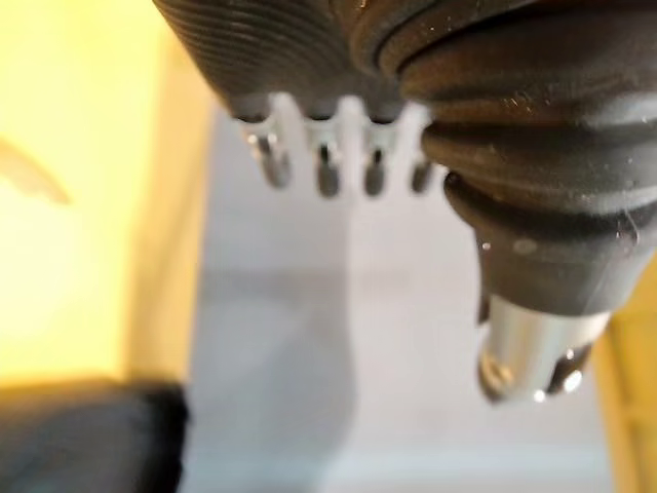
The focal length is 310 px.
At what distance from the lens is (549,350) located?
0.09 meters

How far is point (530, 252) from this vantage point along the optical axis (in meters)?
0.07

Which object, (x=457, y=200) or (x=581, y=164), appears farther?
(x=457, y=200)

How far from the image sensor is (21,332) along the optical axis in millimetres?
127

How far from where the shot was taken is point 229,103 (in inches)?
4.06

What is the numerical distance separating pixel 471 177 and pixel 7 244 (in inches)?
6.49

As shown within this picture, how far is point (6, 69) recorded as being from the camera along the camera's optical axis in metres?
0.11

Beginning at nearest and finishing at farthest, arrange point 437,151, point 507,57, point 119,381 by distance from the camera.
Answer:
point 507,57 < point 437,151 < point 119,381

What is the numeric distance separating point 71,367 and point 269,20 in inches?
7.24

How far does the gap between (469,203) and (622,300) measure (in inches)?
1.89

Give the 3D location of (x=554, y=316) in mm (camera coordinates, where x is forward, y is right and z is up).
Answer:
(86, 60, -17)

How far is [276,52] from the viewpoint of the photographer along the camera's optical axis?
85 mm

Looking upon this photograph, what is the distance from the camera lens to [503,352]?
10.7cm

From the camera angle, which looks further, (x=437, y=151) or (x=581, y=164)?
(x=437, y=151)

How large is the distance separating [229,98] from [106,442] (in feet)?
0.71

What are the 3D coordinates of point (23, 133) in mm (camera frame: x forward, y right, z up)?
(121, -123, 48)

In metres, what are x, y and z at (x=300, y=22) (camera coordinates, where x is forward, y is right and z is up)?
(0.076, -0.009, 0.057)

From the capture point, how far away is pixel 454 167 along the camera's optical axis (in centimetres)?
7.4

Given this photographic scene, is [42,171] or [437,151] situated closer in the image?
[437,151]

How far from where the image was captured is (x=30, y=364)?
132 millimetres

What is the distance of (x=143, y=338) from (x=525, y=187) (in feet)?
0.85

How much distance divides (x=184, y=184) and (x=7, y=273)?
19.3 centimetres

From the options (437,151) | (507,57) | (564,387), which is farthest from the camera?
(564,387)
